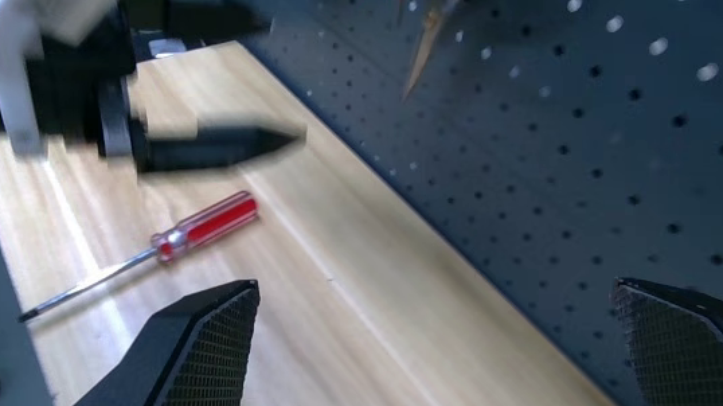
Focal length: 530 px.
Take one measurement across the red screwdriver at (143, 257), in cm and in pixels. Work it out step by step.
Actual span: about 17.9 cm
Endpoints: (19, 320), (256, 201)
Apparent span = sqrt((256 - 19)^2 + (320 - 201)^2) = 265 px
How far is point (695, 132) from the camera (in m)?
0.227
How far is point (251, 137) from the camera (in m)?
0.237
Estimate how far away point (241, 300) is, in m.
0.096
